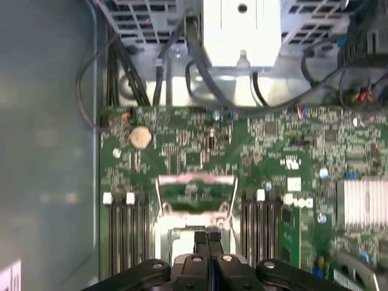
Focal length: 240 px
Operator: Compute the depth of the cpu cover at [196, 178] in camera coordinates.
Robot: roughly 225 millimeters
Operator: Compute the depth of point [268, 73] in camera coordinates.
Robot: roughly 242 millimeters
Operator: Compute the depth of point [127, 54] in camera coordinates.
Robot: roughly 235 millimeters
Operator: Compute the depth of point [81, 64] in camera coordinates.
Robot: roughly 194 millimeters
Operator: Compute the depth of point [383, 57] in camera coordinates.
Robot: roughly 164 millimeters
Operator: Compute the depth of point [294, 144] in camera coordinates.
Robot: roughly 228 millimeters
